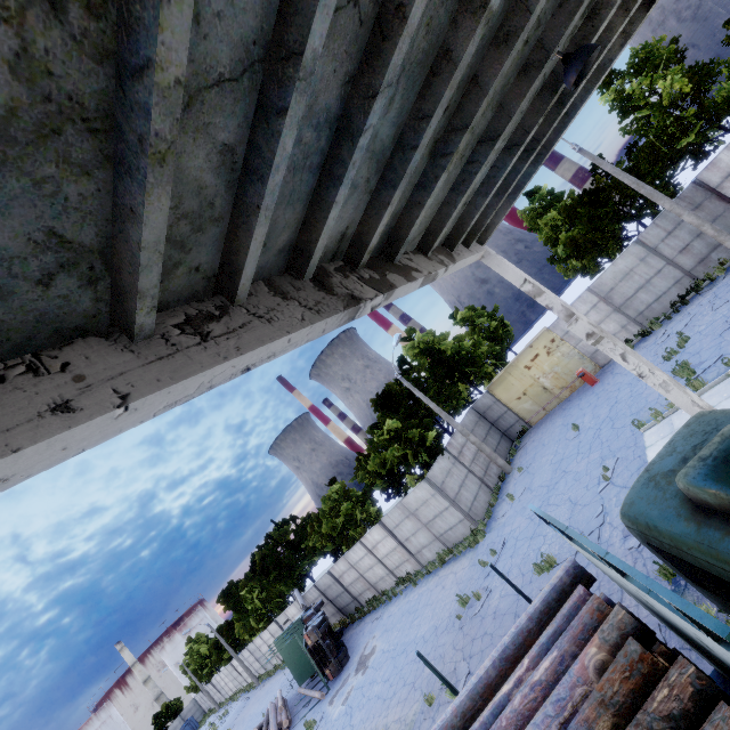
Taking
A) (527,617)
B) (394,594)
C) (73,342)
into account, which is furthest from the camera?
(394,594)

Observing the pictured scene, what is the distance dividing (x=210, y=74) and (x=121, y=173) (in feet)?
2.64

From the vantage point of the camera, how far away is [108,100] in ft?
6.03

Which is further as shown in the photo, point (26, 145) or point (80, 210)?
point (80, 210)

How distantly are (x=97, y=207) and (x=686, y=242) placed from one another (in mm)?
23033

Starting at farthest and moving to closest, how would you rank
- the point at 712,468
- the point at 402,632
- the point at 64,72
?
1. the point at 402,632
2. the point at 712,468
3. the point at 64,72

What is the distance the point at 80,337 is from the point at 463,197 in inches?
231

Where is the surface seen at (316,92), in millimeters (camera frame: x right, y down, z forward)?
(-395, -2218, 2977)

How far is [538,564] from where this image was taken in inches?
459

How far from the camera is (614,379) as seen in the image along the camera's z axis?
1836 cm

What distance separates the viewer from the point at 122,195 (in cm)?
210

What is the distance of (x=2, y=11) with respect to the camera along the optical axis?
1.38m

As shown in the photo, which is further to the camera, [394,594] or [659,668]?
[394,594]

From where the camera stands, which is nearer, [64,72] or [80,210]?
[64,72]

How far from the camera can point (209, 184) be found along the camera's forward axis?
2682 millimetres

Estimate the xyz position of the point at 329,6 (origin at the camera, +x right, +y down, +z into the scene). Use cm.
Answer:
(-22, -216, 219)

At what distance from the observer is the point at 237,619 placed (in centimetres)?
4809

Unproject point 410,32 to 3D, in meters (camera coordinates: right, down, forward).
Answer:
(0.37, -2.72, 2.98)

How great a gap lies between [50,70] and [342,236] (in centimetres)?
349

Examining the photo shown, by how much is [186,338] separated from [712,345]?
1705 centimetres

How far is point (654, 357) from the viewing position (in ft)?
53.3

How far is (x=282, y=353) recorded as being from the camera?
3.69 m

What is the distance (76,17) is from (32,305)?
4.90 feet
